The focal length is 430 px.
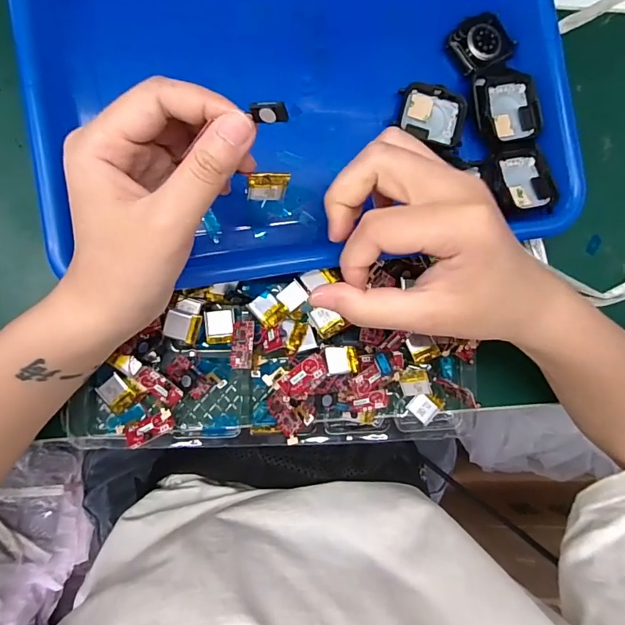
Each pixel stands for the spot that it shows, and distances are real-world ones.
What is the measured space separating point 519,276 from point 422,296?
0.157 ft

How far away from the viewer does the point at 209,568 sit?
0.846ft

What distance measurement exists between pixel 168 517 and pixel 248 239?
25.3cm

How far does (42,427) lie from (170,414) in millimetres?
72

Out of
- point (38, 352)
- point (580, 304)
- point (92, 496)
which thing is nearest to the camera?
point (38, 352)

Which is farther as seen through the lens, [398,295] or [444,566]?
[444,566]

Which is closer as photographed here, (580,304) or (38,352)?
(38,352)

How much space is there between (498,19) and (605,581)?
0.35 m

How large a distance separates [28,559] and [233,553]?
2.262 ft

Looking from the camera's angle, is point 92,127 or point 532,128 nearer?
point 92,127

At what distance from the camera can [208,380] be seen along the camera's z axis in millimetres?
279

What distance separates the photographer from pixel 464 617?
0.24 m

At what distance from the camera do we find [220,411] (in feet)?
0.94

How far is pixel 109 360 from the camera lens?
0.26 metres

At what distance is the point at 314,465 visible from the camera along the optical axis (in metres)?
0.38

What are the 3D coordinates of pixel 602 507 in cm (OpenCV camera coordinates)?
(18.2, 12.3, 28.4)

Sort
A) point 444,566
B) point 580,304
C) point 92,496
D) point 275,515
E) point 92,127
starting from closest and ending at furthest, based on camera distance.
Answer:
point 92,127 → point 580,304 → point 444,566 → point 275,515 → point 92,496

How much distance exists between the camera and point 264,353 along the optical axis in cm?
27.0

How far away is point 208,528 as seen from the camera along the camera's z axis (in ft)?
1.00

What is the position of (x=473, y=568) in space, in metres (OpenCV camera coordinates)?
(0.095, 0.152, 0.267)

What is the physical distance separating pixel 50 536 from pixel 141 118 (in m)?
0.85

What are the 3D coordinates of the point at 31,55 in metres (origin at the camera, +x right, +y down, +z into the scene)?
(-0.155, -0.142, 0.230)

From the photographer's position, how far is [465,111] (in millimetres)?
285
